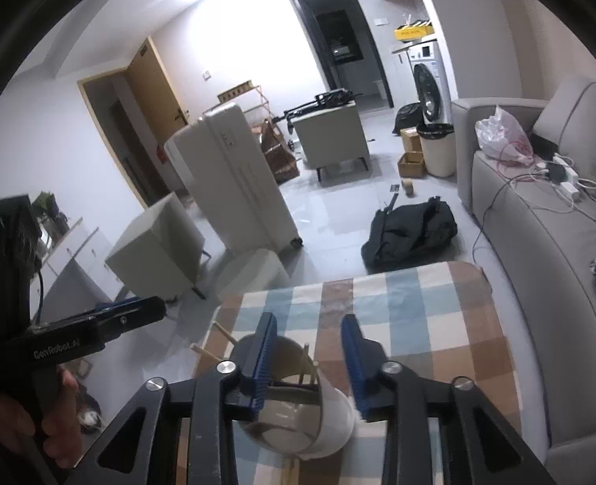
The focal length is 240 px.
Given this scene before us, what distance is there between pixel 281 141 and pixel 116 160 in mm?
1810

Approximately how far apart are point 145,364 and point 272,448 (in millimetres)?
1141

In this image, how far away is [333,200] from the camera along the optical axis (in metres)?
1.457

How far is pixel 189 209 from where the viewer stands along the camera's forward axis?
248.5 cm

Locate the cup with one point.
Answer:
(330,418)

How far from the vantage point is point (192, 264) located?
1163 mm

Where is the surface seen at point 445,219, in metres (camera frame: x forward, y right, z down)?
(0.823, 0.569, -0.096)

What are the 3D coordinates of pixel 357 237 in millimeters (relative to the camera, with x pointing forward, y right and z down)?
(1119, 277, -23)

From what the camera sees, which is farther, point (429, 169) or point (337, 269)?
point (429, 169)

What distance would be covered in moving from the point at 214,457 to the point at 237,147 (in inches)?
36.67

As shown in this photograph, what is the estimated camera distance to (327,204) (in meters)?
1.452

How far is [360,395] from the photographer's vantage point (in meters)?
0.070

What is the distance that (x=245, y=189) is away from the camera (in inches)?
36.30

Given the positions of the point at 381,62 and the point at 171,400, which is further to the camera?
the point at 381,62

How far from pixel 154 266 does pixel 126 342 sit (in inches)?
26.36

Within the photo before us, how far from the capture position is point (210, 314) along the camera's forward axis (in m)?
1.062

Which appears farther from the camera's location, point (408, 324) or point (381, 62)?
point (381, 62)

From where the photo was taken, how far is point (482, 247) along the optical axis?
76.1 centimetres
